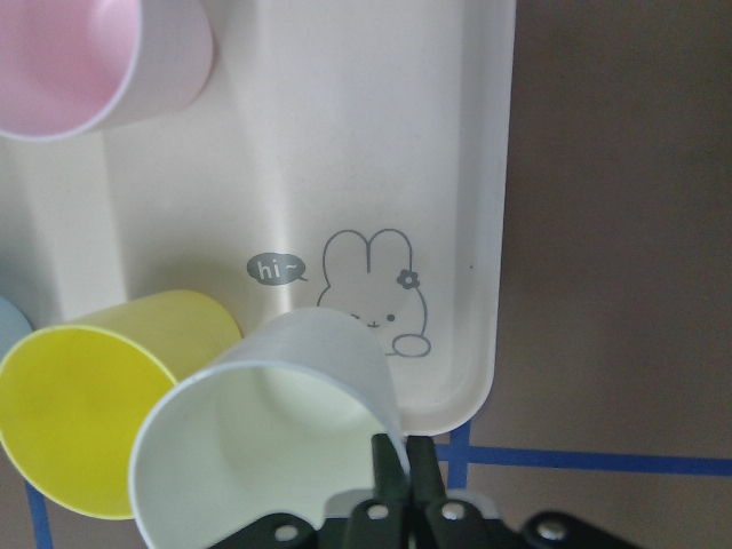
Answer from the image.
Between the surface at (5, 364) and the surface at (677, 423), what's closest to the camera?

the surface at (5, 364)

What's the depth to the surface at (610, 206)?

0.234 m

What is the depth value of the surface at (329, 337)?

0.179 m

